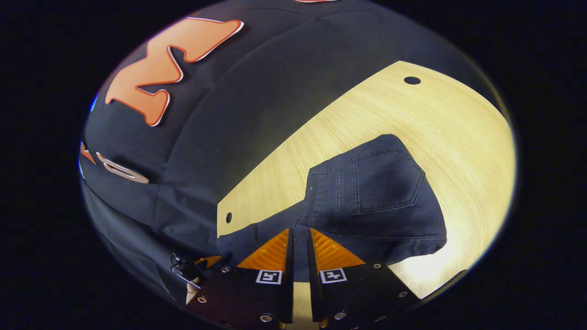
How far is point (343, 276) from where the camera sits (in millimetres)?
60

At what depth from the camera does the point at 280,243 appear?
110 millimetres

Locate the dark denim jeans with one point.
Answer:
(376,196)
